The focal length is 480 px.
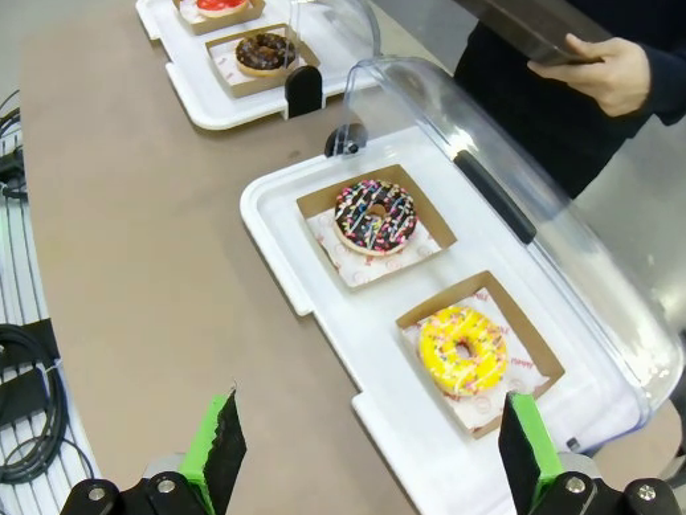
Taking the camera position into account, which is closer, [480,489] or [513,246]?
[480,489]

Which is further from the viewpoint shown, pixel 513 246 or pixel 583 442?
pixel 513 246

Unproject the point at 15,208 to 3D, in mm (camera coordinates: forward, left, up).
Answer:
(708, 581, 91)

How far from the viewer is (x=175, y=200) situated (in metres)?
0.56

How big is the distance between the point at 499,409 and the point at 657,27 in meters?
0.51

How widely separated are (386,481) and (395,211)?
0.29 meters

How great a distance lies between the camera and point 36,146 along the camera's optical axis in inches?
23.50

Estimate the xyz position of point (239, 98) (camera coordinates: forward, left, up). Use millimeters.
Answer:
(649, 149, 227)

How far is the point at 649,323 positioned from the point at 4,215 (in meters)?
0.94

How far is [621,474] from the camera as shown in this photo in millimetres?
429

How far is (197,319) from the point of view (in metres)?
0.48

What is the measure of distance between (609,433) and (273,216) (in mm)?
446

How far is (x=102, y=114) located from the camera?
63.5 cm

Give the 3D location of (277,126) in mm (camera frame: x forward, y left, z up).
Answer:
(642, 91, 181)

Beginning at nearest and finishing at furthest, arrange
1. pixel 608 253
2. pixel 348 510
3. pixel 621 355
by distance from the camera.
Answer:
pixel 621 355, pixel 608 253, pixel 348 510

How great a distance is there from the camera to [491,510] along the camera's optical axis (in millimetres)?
388

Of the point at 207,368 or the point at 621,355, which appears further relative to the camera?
the point at 207,368

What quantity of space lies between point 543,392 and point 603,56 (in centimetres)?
34.1

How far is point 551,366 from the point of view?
464 millimetres

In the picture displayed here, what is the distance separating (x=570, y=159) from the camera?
0.71 metres

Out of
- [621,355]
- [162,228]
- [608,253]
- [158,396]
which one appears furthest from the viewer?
[162,228]

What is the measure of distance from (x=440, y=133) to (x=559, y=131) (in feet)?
1.30

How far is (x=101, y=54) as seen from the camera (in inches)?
28.09
